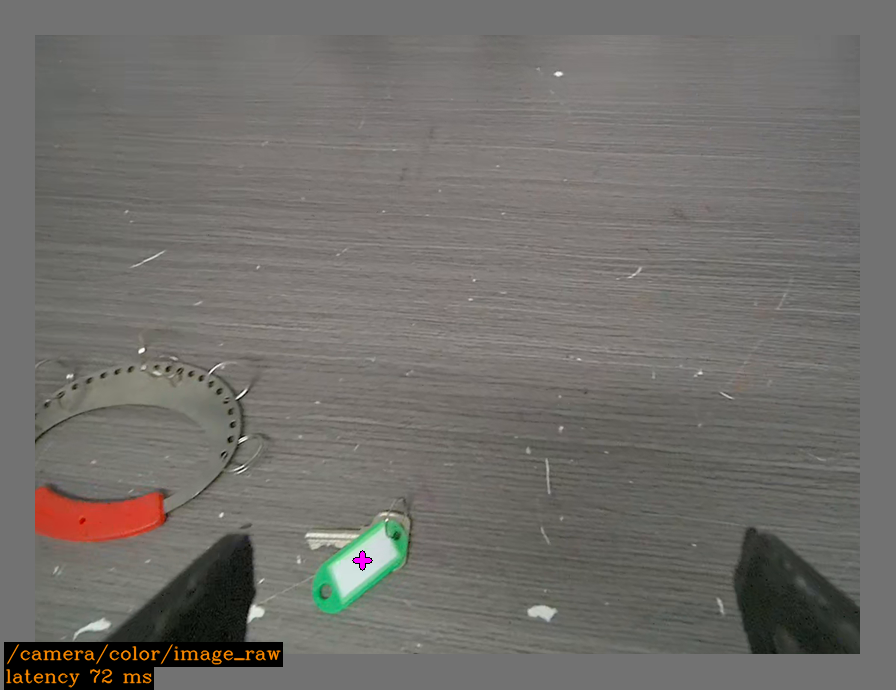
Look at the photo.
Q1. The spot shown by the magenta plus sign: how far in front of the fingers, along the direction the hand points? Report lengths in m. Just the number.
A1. 0.098

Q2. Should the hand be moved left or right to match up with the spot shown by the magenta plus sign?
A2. left

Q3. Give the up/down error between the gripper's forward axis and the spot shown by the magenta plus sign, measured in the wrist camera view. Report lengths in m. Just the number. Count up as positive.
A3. -0.140

